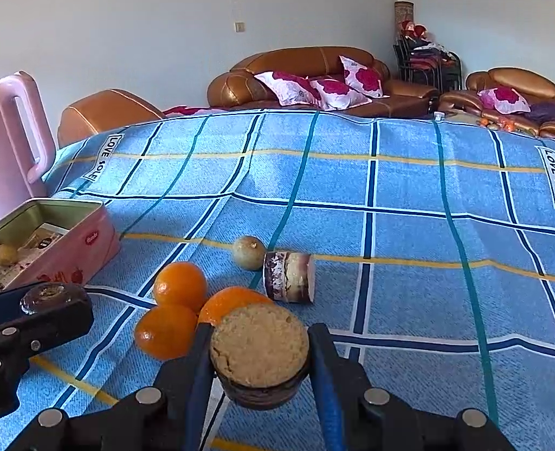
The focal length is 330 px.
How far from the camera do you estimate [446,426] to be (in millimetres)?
65

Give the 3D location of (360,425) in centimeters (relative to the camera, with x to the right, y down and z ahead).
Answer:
(2.0, 4.7, 6.8)

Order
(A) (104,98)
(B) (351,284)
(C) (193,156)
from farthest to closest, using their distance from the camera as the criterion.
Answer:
(A) (104,98)
(C) (193,156)
(B) (351,284)

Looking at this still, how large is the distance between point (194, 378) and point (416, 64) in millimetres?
4035

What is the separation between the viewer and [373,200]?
0.323 metres

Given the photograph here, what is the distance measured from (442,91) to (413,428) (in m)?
3.926

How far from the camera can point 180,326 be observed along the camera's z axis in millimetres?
171

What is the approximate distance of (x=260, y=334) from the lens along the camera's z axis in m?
0.105

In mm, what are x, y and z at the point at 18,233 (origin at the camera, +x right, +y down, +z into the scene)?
(-300, 4, 302)

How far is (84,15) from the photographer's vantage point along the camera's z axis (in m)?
1.651

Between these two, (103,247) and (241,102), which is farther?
(241,102)

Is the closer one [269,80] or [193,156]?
[193,156]

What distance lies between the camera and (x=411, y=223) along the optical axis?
28.4cm

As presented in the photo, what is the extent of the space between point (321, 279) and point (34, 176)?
1.430 ft

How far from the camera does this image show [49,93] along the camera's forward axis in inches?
67.52

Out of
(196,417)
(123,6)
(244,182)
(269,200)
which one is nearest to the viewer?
(196,417)

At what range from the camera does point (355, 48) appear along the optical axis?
308.4 cm

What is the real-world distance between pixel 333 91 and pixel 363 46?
1.526m

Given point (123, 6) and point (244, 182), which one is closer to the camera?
point (244, 182)

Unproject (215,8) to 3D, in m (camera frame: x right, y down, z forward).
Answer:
(-0.469, -1.758, 2.244)

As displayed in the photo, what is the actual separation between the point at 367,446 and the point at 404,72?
412.6cm

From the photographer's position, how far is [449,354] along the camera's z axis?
0.162 metres

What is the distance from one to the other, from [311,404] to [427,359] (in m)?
0.070
